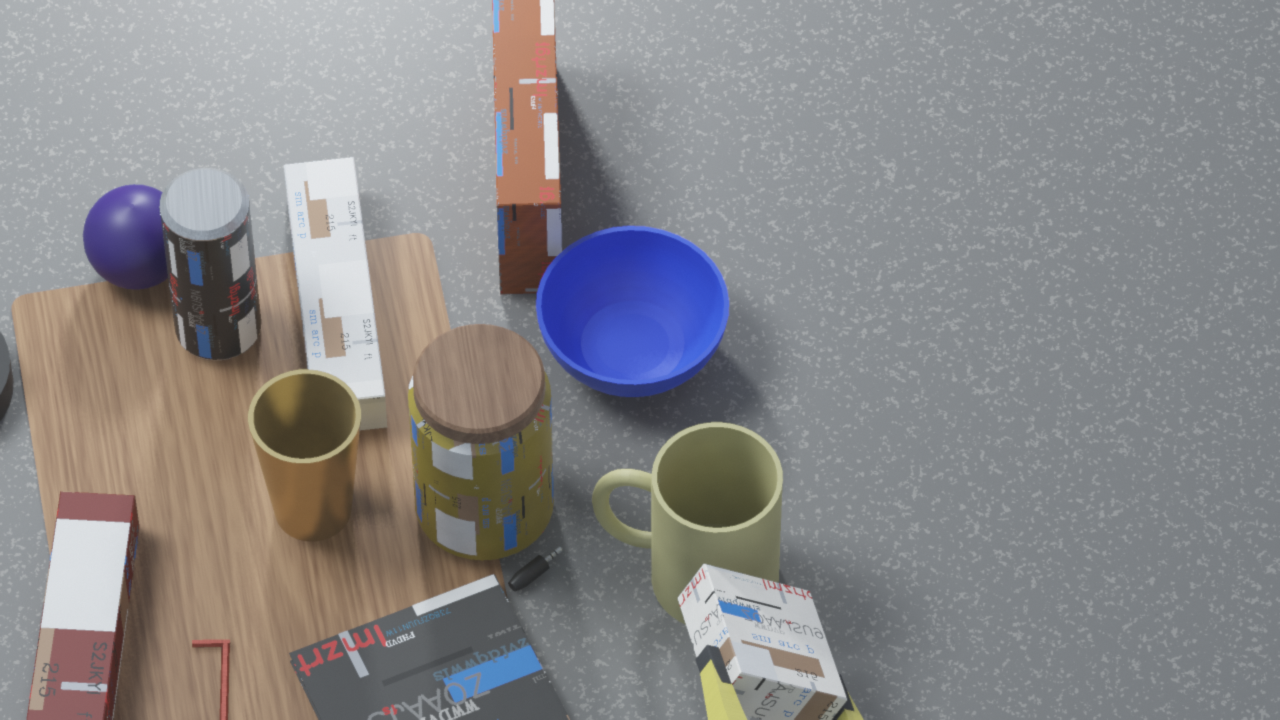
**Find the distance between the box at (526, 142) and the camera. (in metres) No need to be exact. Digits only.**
3.3

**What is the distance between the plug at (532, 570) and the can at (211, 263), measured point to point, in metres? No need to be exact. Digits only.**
0.3

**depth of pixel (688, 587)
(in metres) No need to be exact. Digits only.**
3.1

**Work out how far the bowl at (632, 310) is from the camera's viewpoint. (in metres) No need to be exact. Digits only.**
3.3

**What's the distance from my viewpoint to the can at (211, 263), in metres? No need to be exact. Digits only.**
3.2

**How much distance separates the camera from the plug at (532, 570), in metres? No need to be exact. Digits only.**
3.2

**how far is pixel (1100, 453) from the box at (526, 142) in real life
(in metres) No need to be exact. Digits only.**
0.4

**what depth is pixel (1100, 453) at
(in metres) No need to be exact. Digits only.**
3.3

